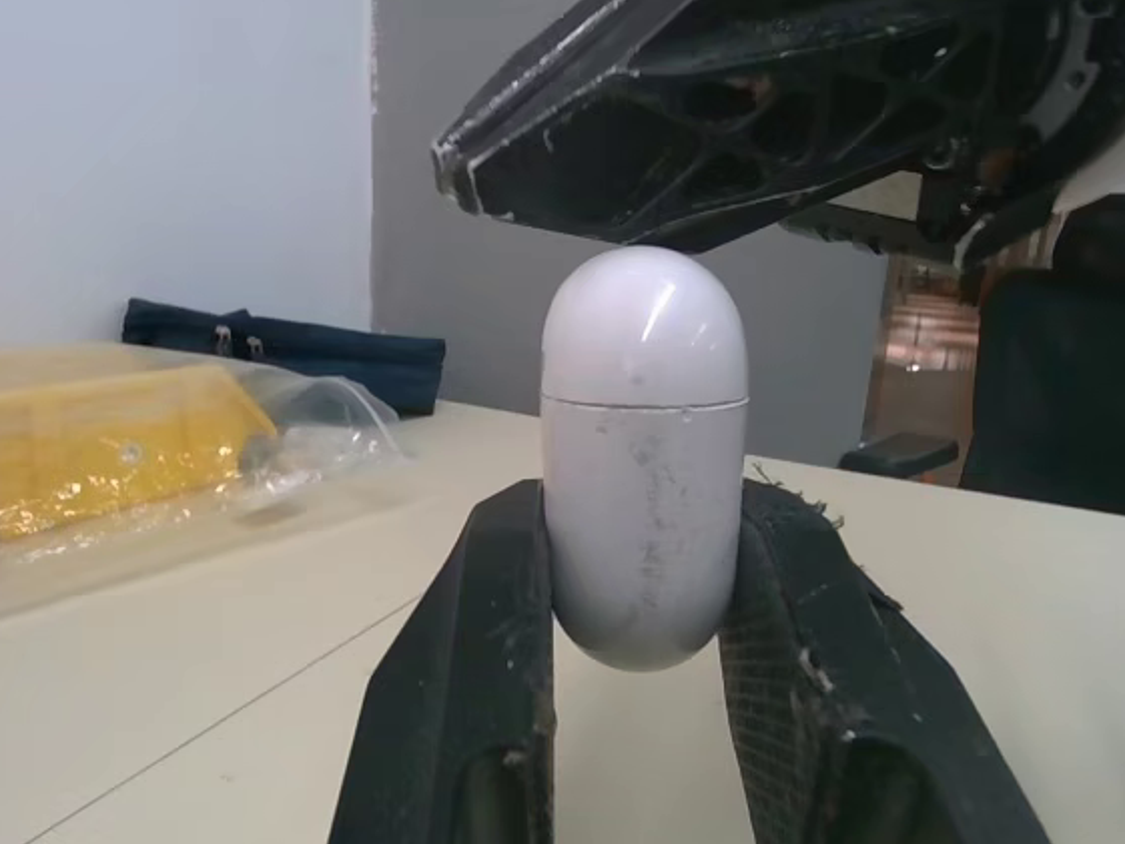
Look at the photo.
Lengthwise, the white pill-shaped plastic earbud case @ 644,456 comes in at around 4.3 centimeters.
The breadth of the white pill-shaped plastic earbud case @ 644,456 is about 2.0 centimeters.
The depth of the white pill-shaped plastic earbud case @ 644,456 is 7.4 centimeters.
